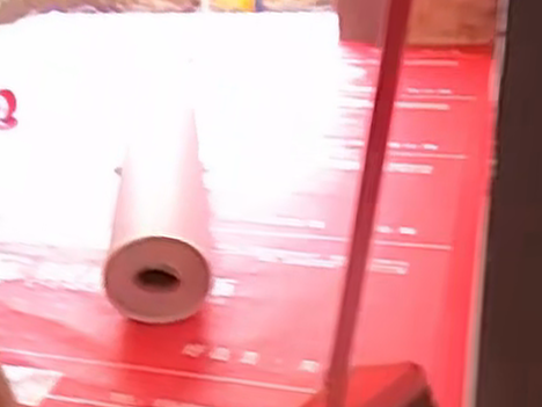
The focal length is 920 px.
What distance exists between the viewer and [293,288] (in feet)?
4.92

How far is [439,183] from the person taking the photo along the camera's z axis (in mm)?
1939

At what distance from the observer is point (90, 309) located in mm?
1447

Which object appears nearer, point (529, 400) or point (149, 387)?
point (529, 400)

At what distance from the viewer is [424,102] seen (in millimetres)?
2501

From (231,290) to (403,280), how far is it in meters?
0.29

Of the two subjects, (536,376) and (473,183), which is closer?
(536,376)

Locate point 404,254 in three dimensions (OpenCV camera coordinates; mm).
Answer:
(224, 87, 1604)

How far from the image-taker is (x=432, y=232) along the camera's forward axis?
1717 mm

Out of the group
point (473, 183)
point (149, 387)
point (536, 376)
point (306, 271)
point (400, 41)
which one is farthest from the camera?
point (473, 183)

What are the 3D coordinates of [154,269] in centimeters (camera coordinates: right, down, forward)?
(-17.9, 10.1, 139.7)

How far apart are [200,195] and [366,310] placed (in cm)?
51.1

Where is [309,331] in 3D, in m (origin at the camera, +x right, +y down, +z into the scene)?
(0.055, 0.187, 1.359)

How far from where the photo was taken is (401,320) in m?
1.50

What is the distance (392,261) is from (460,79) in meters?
1.20

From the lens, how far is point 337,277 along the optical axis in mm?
1499

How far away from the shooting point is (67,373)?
4.151ft

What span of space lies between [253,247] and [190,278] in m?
0.29

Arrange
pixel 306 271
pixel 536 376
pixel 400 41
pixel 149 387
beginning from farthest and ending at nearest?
1. pixel 306 271
2. pixel 149 387
3. pixel 400 41
4. pixel 536 376

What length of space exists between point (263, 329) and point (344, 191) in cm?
61.5

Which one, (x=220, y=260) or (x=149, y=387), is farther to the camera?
(x=220, y=260)

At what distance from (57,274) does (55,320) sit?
212mm

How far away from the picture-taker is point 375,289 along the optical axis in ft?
5.02
